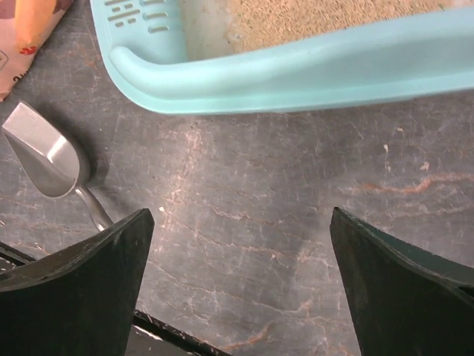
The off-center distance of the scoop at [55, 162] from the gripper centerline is 26 centimeters to the left.
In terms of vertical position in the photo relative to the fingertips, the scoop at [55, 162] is further up.
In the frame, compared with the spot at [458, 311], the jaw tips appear higher.
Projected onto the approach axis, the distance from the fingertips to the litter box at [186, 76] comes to 17 centimeters.
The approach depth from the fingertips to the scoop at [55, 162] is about 22 centimeters.
